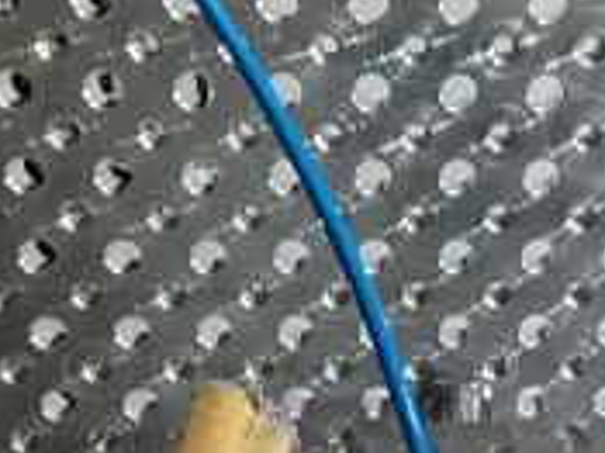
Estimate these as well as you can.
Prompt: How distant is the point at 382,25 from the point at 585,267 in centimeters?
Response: About 7.5 centimeters.

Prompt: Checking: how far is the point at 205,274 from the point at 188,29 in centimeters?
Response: About 5.8 centimeters.

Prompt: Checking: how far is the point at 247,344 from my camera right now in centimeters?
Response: About 26.0 centimeters.

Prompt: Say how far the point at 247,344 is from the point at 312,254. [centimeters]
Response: About 2.9 centimeters.

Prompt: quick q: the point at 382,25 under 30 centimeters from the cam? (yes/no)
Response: Yes.

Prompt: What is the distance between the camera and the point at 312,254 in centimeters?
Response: About 25.1 centimeters.

